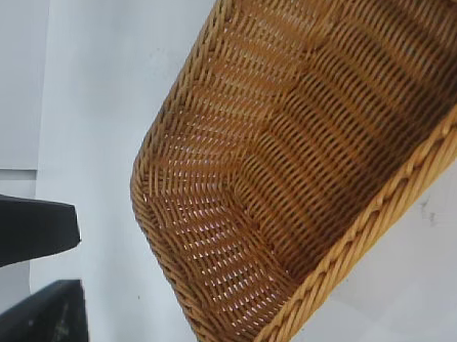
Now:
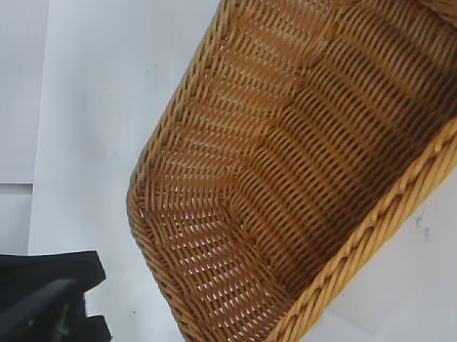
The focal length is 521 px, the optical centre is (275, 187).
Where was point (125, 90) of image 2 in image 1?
[128, 75]
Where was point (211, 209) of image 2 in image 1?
[215, 194]
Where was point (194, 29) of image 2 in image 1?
[197, 12]
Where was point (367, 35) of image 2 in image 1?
[373, 17]
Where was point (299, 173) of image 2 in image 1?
[304, 158]
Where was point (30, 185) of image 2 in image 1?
[34, 171]
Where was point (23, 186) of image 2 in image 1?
[27, 172]
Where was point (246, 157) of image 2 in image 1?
[250, 142]
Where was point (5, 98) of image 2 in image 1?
[9, 83]
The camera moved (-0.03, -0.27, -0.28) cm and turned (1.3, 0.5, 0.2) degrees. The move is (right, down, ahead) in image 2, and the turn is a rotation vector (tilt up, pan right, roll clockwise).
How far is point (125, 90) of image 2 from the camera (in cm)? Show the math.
Match in image 1: (128, 75)
Lens distortion: small
With the camera's turn undone = (128, 75) rotated by (-1.3, -0.5, -0.2) degrees = (123, 88)
Shift in x = 123 - 125 = -2 px, too small to triangulate
Estimated depth ≈ 55.8 cm
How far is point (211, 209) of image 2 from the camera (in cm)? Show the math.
Match in image 1: (215, 194)
Lens distortion: small
With the camera's turn undone = (215, 194) rotated by (-1.3, -0.5, -0.2) degrees = (210, 206)
Shift in y = 206 - 209 = -3 px, too small to triangulate
Estimated depth ≈ 42.5 cm
